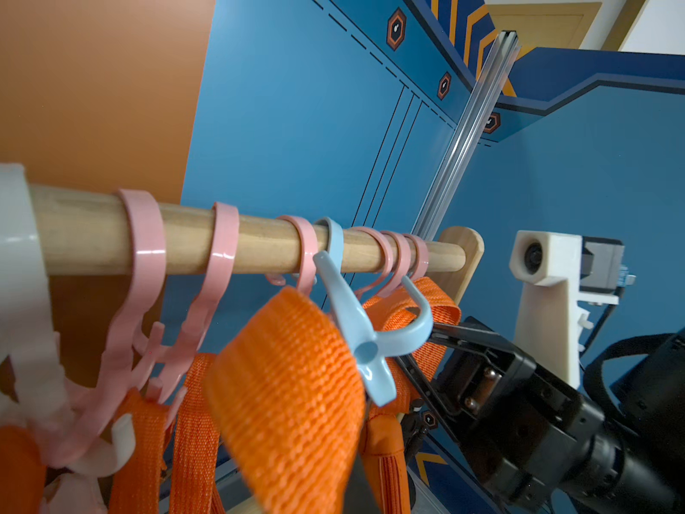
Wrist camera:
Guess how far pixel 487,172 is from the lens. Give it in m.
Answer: About 0.675 meters.
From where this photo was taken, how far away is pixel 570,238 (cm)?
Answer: Roughly 17.8 centimeters from the viewpoint.
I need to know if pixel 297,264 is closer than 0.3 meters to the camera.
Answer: Yes.
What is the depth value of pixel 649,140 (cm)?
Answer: It's about 51.8 centimeters away.
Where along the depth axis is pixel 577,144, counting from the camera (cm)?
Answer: It's 57.7 centimeters away.
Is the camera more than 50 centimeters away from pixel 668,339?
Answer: No.
